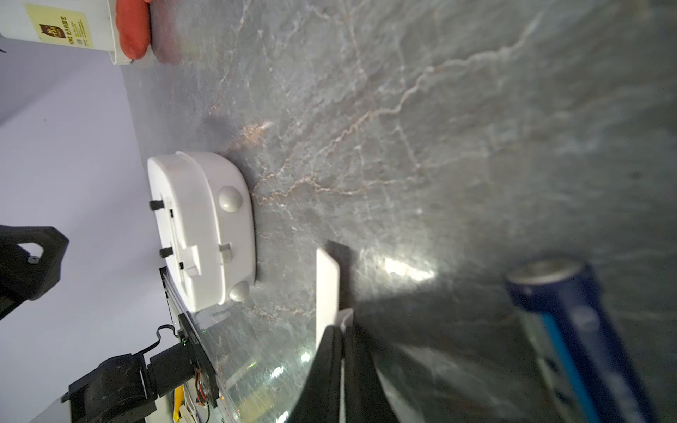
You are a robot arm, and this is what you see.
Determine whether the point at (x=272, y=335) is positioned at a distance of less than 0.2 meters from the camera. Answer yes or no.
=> yes
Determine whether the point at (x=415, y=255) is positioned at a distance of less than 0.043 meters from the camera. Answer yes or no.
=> no
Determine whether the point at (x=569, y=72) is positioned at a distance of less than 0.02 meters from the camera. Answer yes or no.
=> no
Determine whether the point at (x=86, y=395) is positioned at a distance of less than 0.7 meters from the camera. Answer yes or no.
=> yes
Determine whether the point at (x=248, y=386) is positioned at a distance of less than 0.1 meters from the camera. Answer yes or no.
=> no
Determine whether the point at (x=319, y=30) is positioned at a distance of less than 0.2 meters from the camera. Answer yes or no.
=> yes
